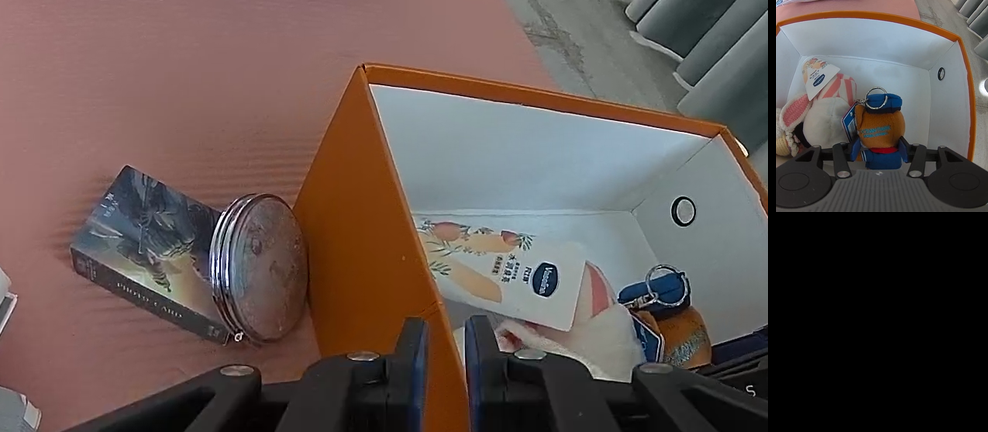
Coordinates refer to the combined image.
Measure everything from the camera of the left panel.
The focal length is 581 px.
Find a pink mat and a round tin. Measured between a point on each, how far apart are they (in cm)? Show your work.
Pink mat: at (61, 23), depth ≈ 31.3 cm
Round tin: at (260, 268), depth ≈ 24.8 cm
Gap in the image plane ≈ 23.1 cm
Depth gap = 31.3 - 24.8 = 6.5 cm
Distance = √(gap in the image plane² + depth gap²) = √(23.1² + 6.5²) = 24.0 cm
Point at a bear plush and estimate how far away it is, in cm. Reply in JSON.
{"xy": [676, 335], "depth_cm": 30.6}
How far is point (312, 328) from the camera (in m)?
0.287
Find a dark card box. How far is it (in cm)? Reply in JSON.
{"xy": [148, 242], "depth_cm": 24.4}
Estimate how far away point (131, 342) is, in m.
0.234
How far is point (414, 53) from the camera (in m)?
0.468
